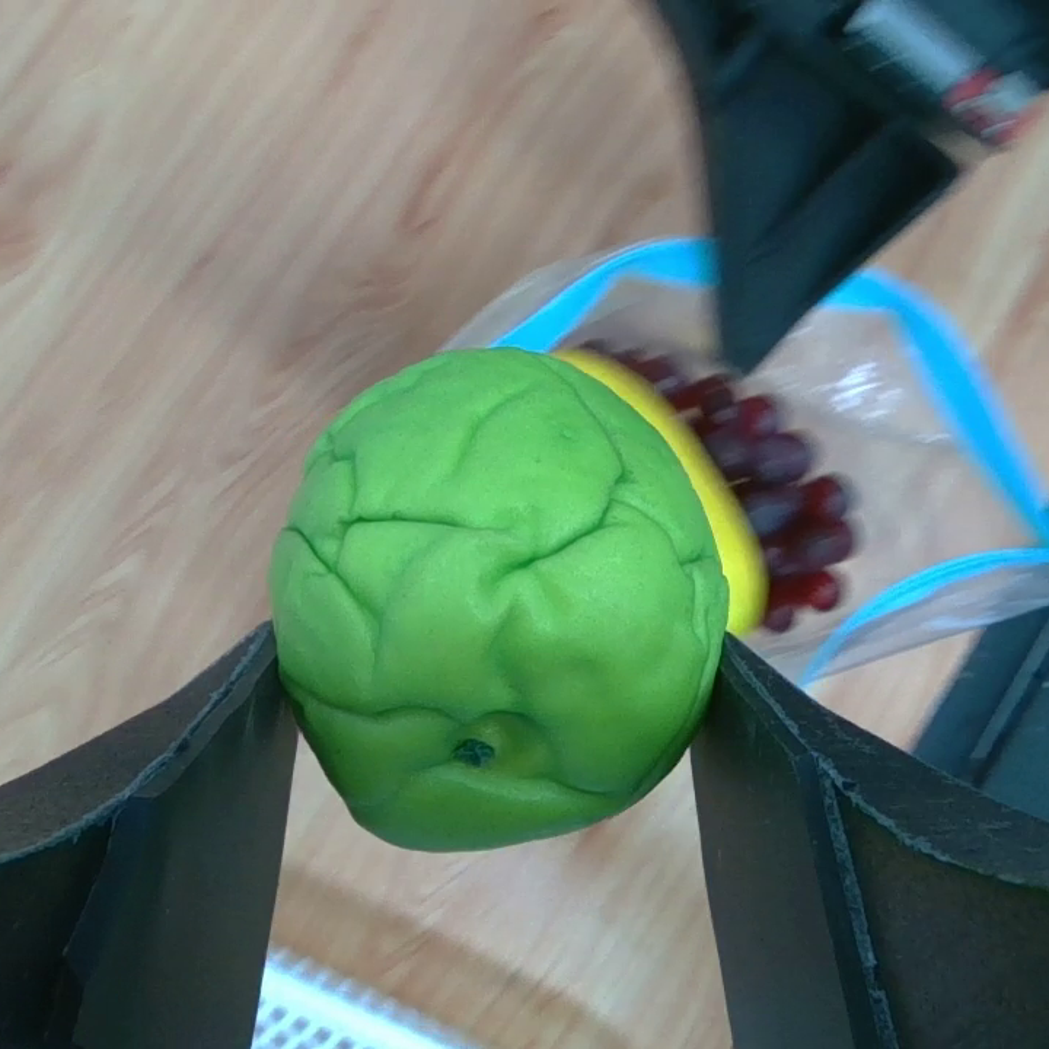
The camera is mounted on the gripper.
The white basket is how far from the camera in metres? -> about 0.380 m
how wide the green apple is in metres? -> about 0.061 m
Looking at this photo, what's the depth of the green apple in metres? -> about 0.116 m
